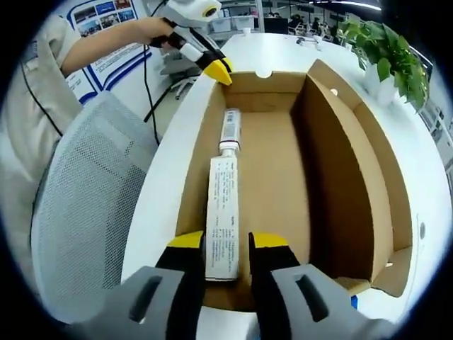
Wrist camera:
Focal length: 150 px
> Find the depth of the open cardboard box.
approximately 196 mm
> Find the depth of the soft tube.
approximately 120 mm
> Not the length, the width: how wide is the soft tube?
approximately 26 mm
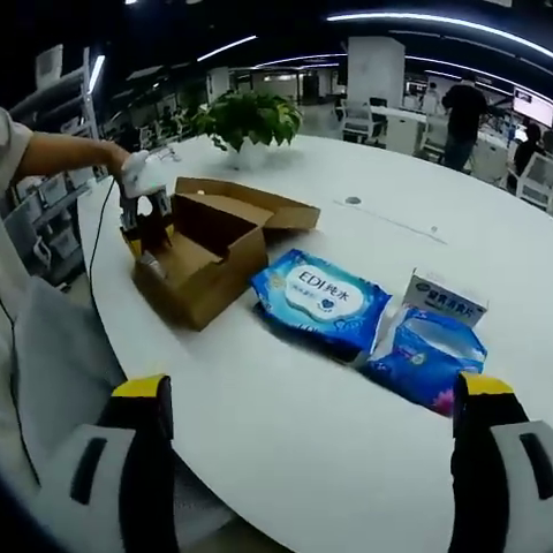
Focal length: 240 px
> Find the depth of the torn-open blue pack near (432, 357).
approximately 217 mm
> Find the depth of the potted plant.
approximately 642 mm
